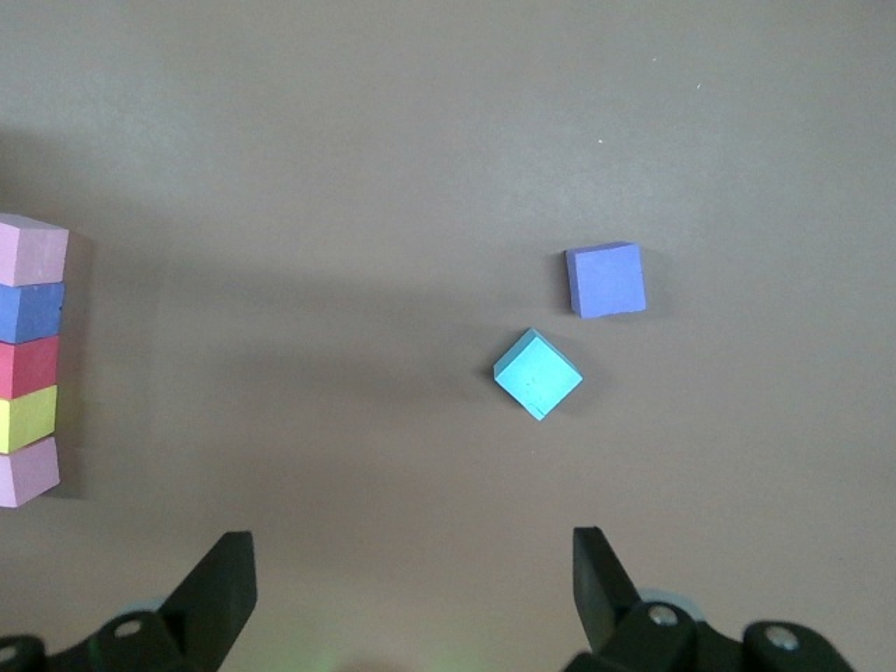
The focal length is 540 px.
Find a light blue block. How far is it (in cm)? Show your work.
Location: (534, 371)
Edge pixels: (510, 348), (561, 399)
Apparent size = √((561 − 510)² + (399 − 348)²) = 72 px
Actual size ≈ 6.9 cm
Distance = focal length × actual size ÷ apparent size = 540 × 6.9 ÷ 72 = 51.8 cm
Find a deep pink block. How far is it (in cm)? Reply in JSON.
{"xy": [25, 363], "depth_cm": 56.3}
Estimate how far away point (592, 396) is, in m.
0.57
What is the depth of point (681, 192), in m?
0.53
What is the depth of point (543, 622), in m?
0.62
